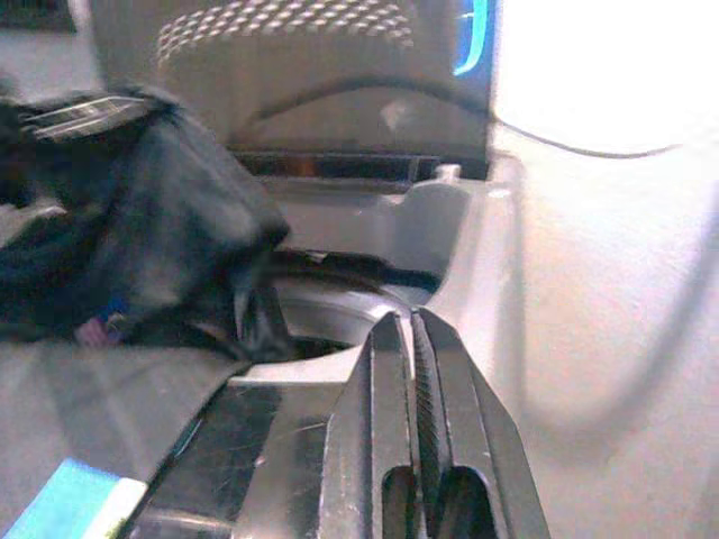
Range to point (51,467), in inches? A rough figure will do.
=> about 6 inches
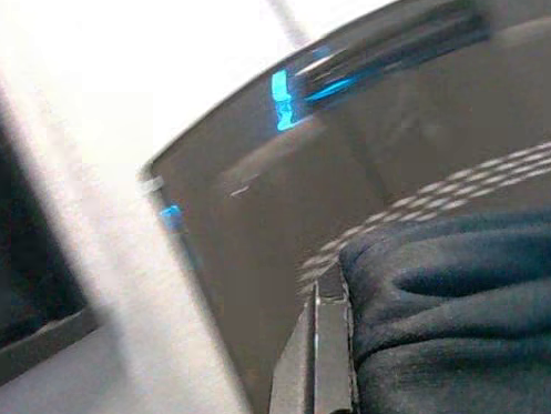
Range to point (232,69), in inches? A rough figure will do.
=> about 22 inches
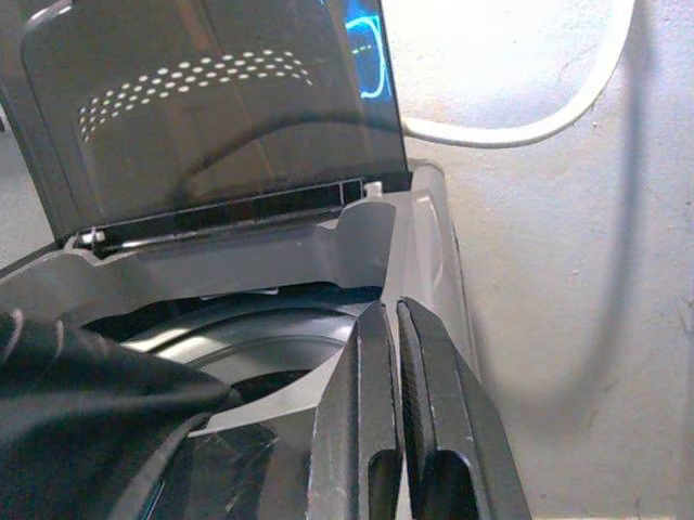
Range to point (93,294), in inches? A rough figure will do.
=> about 20 inches
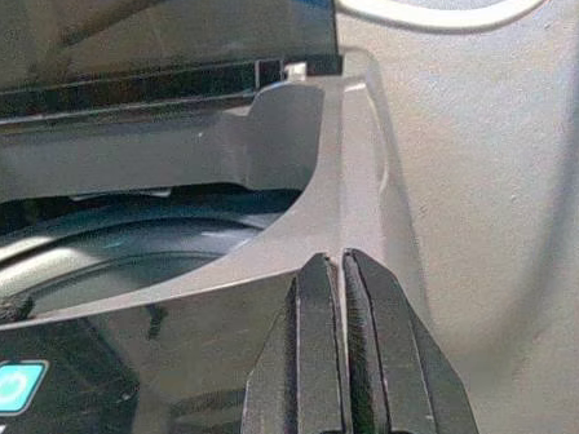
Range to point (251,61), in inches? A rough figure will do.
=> about 16 inches
